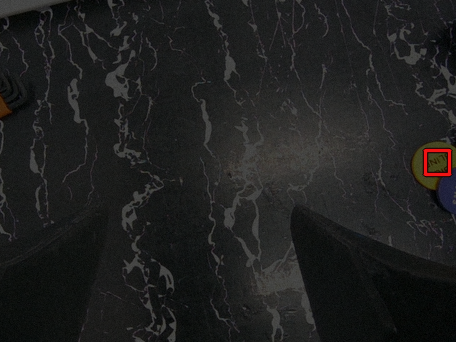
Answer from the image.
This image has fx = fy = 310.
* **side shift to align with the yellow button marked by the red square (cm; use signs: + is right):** +23.5
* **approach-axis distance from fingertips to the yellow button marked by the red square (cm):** 12.1
